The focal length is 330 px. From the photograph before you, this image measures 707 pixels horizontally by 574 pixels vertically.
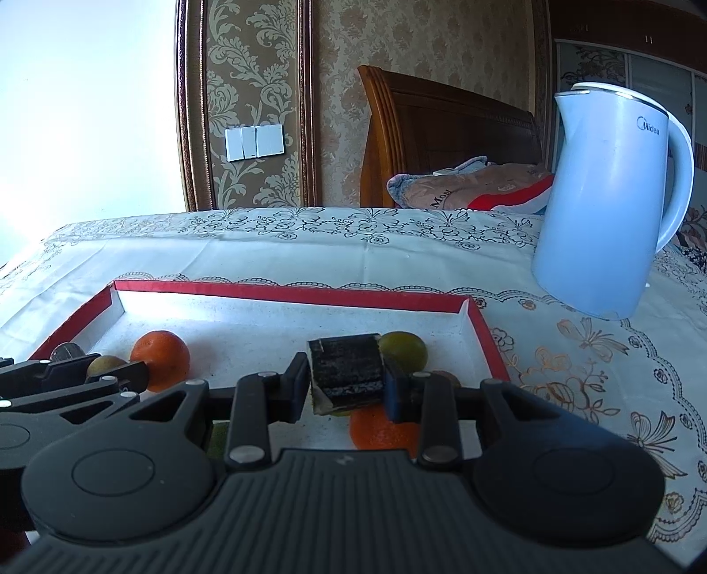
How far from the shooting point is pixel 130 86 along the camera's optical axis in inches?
23.18

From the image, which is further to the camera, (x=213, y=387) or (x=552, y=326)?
(x=552, y=326)

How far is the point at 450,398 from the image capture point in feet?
0.258

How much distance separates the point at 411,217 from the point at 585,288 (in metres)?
0.292

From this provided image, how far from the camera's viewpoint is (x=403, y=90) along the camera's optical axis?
3.503 feet

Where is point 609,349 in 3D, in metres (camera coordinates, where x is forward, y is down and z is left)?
(0.212, 0.061, -0.233)

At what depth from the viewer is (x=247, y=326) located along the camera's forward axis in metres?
0.254

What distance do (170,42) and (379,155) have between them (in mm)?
765

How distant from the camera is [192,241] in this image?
16.72 inches

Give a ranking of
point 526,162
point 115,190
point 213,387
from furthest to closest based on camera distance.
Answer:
point 526,162
point 115,190
point 213,387

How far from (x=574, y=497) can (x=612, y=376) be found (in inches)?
9.09

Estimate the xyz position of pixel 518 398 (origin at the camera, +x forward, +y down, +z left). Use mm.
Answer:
(76, 32, -47)

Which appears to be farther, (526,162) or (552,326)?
(526,162)

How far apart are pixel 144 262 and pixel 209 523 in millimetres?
412

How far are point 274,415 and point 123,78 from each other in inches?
35.09

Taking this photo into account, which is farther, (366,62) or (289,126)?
(366,62)

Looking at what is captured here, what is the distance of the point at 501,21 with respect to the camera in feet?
4.746

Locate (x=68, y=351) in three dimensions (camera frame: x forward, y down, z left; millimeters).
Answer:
(168, 51, 193)

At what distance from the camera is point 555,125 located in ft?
8.171

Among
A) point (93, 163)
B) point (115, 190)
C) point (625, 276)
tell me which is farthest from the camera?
point (115, 190)

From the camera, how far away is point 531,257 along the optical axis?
378 millimetres

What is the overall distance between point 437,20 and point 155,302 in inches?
64.23

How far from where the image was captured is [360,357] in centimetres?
12.6
